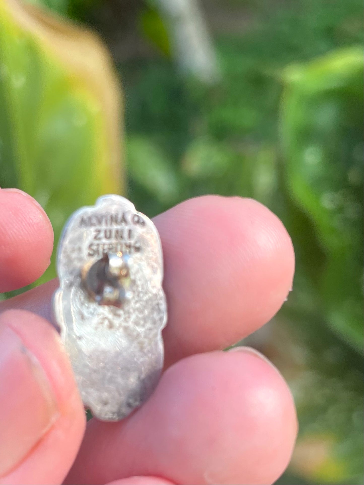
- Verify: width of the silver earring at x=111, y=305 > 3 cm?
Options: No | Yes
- No
